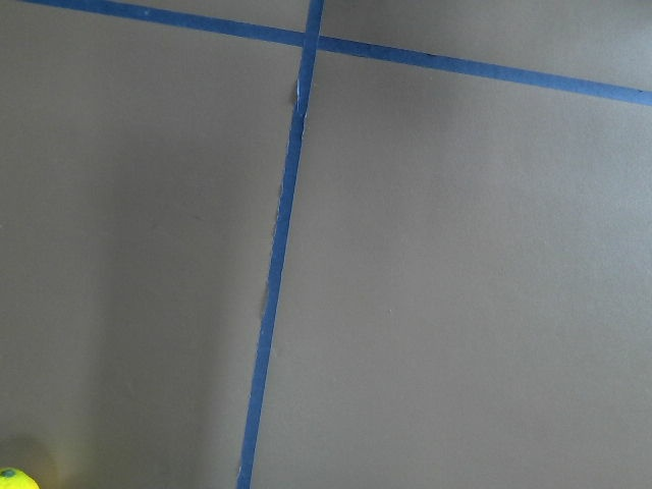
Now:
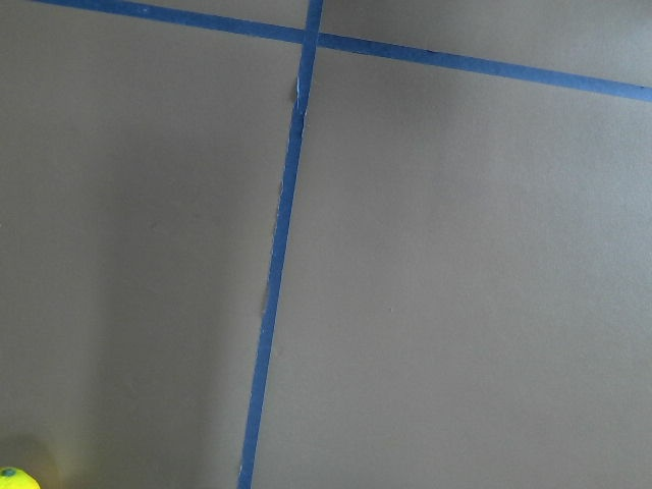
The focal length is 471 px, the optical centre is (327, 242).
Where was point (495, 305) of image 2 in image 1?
[494, 307]
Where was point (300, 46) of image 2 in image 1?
[300, 49]
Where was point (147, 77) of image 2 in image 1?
[147, 79]
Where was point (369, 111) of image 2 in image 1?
[369, 114]
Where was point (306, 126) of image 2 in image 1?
[306, 129]
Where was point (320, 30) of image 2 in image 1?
[320, 33]
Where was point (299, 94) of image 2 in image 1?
[298, 96]
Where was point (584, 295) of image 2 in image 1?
[582, 298]
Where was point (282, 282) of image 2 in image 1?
[282, 284]
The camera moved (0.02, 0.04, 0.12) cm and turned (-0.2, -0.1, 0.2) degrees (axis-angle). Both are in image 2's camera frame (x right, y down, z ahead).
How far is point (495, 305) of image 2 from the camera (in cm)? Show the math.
In image 1: (494, 307)
Lens distortion: small
With the camera's turn undone = (494, 307) rotated by (0.2, 0.1, -0.2) degrees = (495, 305)
Parallax in x = 495 - 495 = 0 px, too small to triangulate
Estimated depth ≈ 35.6 cm
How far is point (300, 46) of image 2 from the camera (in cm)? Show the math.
In image 1: (300, 49)
Lens distortion: small
With the camera's turn undone = (300, 49) rotated by (0.2, 0.1, -0.2) degrees = (300, 47)
Parallax in y = 47 - 46 = 1 px, too small to triangulate
Estimated depth ≈ 34.0 cm
